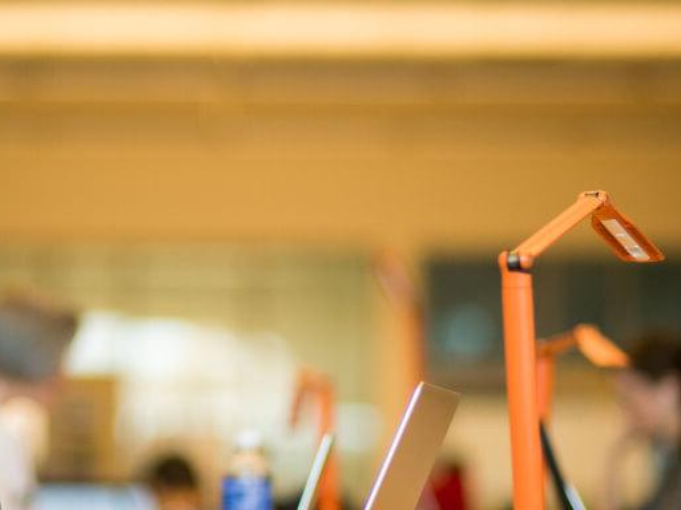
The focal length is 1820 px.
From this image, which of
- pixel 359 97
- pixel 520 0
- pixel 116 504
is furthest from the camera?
pixel 359 97

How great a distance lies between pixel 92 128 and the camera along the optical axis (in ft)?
48.0

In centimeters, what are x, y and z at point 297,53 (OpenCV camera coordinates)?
(-32, -147, 1332)

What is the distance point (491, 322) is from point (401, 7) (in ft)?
13.0

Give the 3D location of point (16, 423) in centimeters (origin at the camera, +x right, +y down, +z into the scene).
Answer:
(-96, 50, 535)

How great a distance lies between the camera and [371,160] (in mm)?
14699

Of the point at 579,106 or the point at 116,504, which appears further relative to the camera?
the point at 579,106

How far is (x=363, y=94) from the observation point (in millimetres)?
14253

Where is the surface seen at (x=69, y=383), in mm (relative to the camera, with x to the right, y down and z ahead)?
(-2197, 1046, 14706)

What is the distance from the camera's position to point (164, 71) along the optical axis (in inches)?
548

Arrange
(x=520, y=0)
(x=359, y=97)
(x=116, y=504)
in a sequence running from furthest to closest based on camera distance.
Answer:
(x=359, y=97)
(x=520, y=0)
(x=116, y=504)

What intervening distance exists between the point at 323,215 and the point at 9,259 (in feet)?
8.44

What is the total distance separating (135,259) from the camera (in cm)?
1482

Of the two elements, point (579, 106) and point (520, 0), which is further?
point (579, 106)

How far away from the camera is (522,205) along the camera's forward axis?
1467 centimetres

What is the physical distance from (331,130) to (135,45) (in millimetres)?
2253

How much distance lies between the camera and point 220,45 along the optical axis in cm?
1305

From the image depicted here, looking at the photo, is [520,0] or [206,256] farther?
[206,256]

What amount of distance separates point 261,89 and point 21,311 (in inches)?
403

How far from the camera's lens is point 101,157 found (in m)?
14.5

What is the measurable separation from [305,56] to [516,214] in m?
2.32

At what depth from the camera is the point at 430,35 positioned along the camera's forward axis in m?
13.0

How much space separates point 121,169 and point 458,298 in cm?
295
